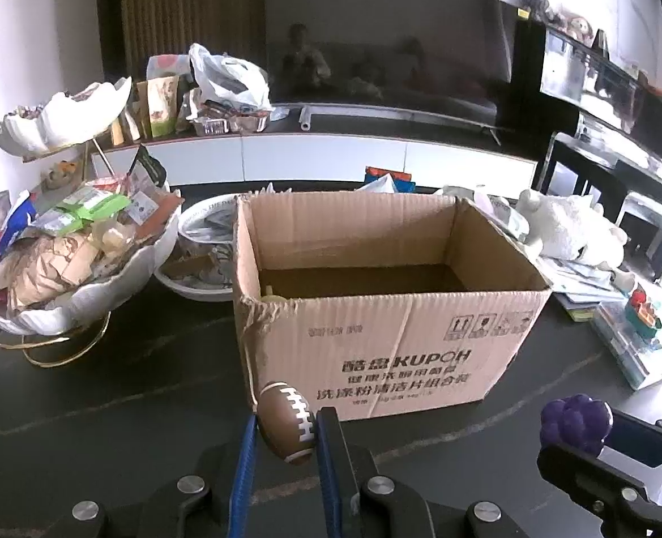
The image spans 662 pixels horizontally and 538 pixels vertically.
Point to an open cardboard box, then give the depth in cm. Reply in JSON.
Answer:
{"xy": [397, 348], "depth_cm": 23.5}

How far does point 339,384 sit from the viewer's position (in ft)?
0.82

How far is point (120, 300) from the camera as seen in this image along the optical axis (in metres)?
0.30

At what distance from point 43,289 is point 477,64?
182.9 centimetres

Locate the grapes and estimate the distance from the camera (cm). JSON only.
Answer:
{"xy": [576, 422], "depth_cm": 11.1}

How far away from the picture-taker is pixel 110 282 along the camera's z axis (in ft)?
0.88

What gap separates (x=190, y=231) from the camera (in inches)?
16.92

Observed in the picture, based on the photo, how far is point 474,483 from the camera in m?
0.25

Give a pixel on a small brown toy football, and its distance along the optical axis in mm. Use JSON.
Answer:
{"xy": [287, 422], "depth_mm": 107}

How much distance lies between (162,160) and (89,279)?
118.0 cm

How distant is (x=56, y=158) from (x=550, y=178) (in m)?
3.59

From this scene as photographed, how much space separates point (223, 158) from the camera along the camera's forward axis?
1.30 metres

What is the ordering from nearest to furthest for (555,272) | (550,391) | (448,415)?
(448,415) → (550,391) → (555,272)

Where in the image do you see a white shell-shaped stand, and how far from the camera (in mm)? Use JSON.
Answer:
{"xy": [80, 273], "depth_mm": 269}

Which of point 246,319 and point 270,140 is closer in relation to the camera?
point 246,319

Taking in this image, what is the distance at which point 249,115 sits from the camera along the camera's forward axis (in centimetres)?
127.0

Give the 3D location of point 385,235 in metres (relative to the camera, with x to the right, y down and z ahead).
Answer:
(0.054, -0.033, 0.341)

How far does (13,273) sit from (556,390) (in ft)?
2.02

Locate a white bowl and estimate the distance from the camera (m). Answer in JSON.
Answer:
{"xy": [199, 248], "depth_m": 0.398}

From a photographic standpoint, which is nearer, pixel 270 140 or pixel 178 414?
pixel 178 414

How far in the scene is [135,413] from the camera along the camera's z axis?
0.28 m

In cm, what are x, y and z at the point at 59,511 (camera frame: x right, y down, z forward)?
(-23.2, 20.0, 17.6)
